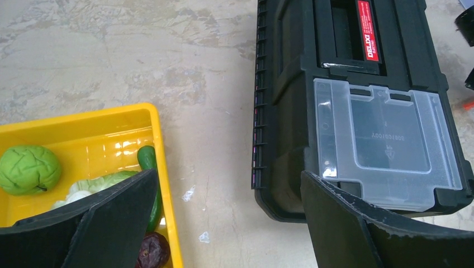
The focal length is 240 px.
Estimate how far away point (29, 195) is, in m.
0.354
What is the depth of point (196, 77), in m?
0.460
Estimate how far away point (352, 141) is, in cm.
22.2
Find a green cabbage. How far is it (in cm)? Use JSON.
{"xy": [28, 169], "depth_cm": 31.0}
